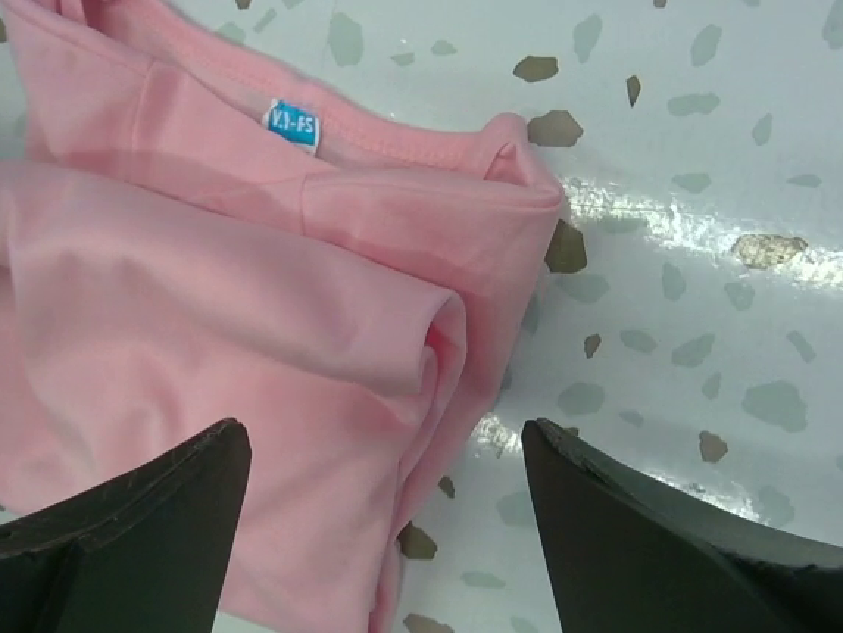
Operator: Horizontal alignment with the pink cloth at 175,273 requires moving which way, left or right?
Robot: left
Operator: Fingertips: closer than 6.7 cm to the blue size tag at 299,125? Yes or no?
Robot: no
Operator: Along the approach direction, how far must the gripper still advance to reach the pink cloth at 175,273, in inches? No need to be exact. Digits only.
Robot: 2
